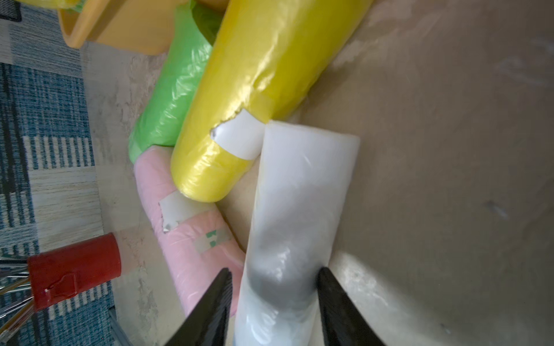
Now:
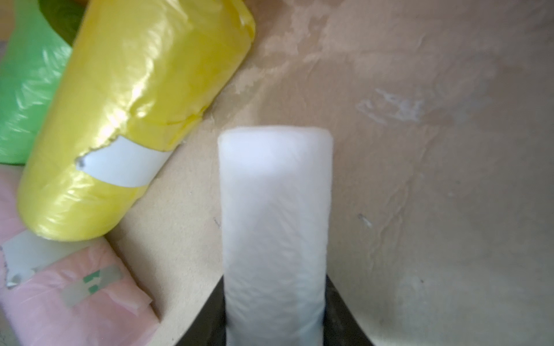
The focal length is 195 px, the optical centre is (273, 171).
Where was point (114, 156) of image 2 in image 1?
[235, 132]
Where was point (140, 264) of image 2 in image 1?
[239, 228]
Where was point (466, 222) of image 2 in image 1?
out of view
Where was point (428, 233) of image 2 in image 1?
out of view
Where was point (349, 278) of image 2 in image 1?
[465, 276]
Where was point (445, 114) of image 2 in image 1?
out of view
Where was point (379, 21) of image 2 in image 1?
out of view
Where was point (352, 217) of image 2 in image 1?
[477, 204]
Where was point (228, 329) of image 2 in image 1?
moved
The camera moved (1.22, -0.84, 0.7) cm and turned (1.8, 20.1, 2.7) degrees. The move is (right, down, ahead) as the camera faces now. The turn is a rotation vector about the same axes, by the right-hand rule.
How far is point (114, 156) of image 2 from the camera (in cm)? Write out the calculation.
In image 1: (235, 132)
Lens distortion: small
Without the rotation = (235, 132) rotated by (-1.8, -20.1, -2.7) degrees = (154, 137)
Shift in x = 154 − 114 = 40 px
Pixels from centre = 154 − 273 = -119 px
Depth = (focal length × move right − pixels from centre × move ahead) / shift = (195 × 1.22 − (-119) × 0.7) / 40 = (237.9 − (-83.3)) / 40 = 321.2 / 40 = 8.0 cm
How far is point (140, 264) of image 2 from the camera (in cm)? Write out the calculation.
In image 1: (239, 228)
Lens distortion: small, but non-square pixels can throw off triangulation
Depth ≈ 13.6 cm
